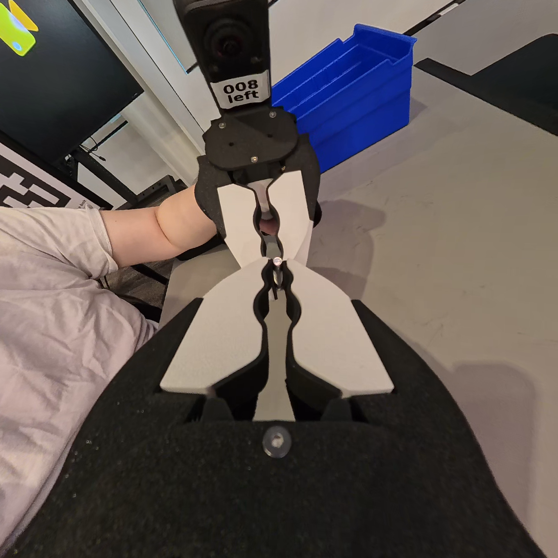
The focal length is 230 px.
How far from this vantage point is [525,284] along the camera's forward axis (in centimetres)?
19.4

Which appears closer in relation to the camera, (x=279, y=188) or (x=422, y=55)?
(x=279, y=188)

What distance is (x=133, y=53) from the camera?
1842 millimetres

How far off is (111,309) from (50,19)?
152.8 centimetres

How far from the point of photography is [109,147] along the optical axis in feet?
8.378

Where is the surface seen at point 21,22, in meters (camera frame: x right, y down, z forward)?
(-1.125, -1.118, 1.021)

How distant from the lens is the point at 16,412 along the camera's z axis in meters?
0.265

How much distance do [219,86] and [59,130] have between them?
5.962ft

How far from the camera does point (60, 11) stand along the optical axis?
3.330ft

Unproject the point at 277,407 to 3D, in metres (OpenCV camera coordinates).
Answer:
(-0.001, 0.131, 0.239)

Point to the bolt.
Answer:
(277, 276)

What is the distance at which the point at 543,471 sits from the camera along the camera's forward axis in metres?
0.143

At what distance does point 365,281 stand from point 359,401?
0.221 metres

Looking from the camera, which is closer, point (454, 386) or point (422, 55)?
point (454, 386)

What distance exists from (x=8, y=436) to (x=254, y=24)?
1.400 feet

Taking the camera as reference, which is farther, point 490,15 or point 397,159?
point 490,15

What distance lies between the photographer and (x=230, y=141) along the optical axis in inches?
7.06

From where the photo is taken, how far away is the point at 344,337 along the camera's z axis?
78 millimetres
